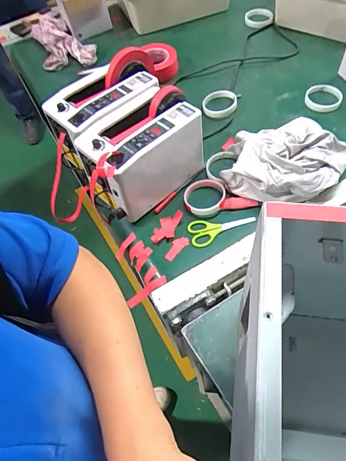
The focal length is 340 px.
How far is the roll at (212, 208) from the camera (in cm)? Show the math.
Edges: (183, 197), (225, 197)
Real size across the view ≈ 8.6 cm
Apparent size = 225 - 183 = 42 px
Depth = focal length × real size / apparent size = 340 × 8.6 / 42 = 69.6 cm
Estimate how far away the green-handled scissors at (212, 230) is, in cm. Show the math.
Edges: (187, 225), (254, 221)
Real size across the view ≈ 13.0 cm
Apparent size = √((254 - 187)² + (225 - 221)²) = 67 px
Depth = focal length × real size / apparent size = 340 × 13.0 / 67 = 66.0 cm
